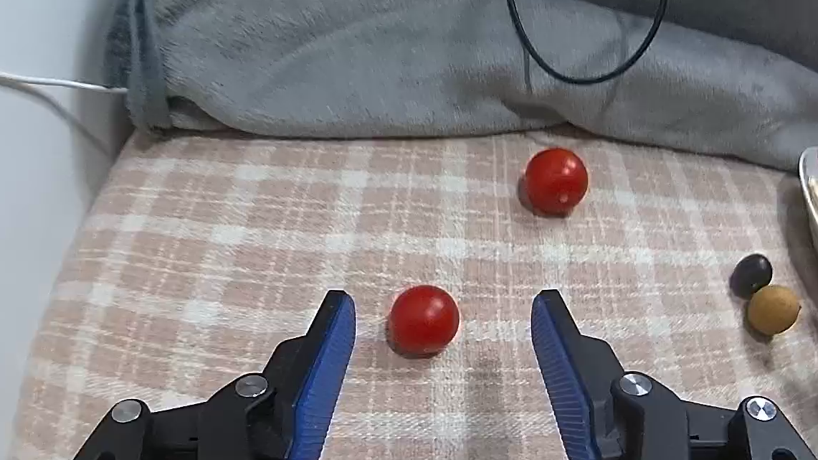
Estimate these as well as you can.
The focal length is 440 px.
Is the small red tomato seen at x=553, y=174 under 5.4 cm wide? Return JSON.

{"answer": true}

Give the horizontal direction the small red tomato seen at x=553, y=174 has to move in to be centred in the image. Return JSON.

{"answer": "left"}

